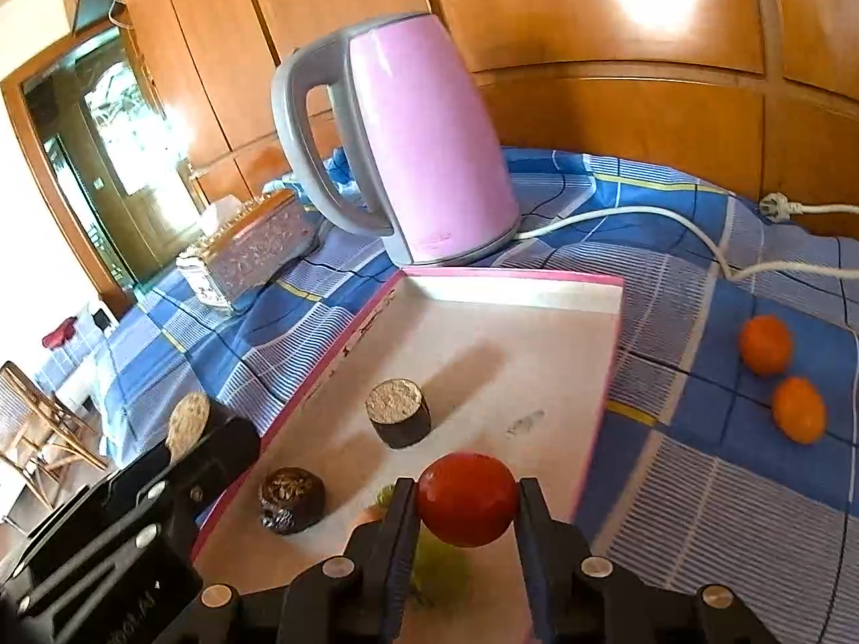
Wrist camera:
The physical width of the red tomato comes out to 28 millimetres.
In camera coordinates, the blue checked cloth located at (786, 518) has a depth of 157 millimetres.
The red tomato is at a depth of 107 millimetres.
